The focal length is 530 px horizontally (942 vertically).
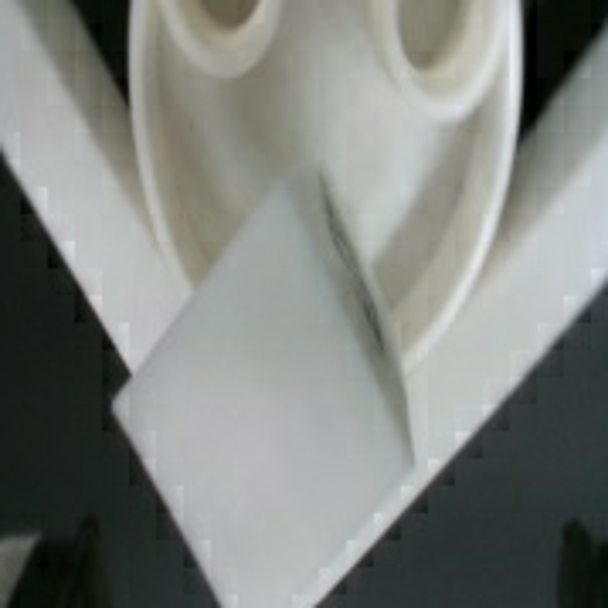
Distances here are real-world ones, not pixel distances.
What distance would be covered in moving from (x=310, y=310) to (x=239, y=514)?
0.95 inches

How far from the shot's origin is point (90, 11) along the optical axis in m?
0.161

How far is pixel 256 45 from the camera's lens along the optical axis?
150mm

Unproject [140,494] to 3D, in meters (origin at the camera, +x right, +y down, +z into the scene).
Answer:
(-0.060, 0.039, 0.198)

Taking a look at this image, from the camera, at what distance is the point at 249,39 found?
0.149m

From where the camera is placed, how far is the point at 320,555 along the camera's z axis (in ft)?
0.308

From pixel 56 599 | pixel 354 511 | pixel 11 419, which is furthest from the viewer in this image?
pixel 11 419

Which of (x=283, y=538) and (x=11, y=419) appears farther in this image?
(x=11, y=419)

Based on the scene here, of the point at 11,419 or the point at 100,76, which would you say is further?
the point at 11,419

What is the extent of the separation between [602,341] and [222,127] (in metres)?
0.138

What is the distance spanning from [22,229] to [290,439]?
0.417 ft

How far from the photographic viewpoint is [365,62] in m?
0.159

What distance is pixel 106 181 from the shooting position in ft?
0.474

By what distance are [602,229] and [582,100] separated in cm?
2.2

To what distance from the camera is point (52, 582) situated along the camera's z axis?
7.3 centimetres

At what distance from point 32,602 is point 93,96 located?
0.101 m

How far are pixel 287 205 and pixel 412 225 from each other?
0.309ft

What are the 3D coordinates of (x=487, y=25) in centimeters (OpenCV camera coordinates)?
(4.8, -4.1, 14.0)

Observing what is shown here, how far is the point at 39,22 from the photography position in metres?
0.142

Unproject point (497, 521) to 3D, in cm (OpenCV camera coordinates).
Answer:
(7.3, 4.6, 20.4)

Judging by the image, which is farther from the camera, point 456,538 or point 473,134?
point 456,538

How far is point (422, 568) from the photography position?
20.8 cm

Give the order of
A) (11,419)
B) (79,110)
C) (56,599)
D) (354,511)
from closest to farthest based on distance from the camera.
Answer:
(56,599) < (354,511) < (79,110) < (11,419)
